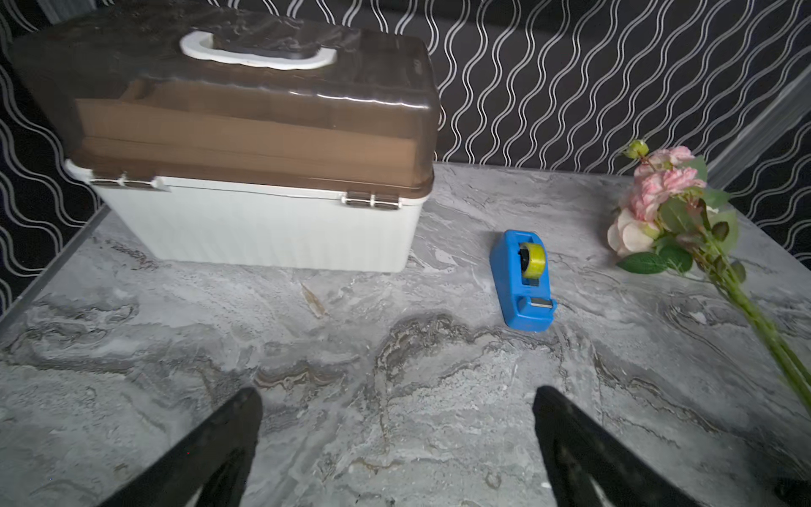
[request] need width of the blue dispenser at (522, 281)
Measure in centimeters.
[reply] About 6.7 cm
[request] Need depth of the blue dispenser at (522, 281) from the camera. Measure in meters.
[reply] About 0.353 m
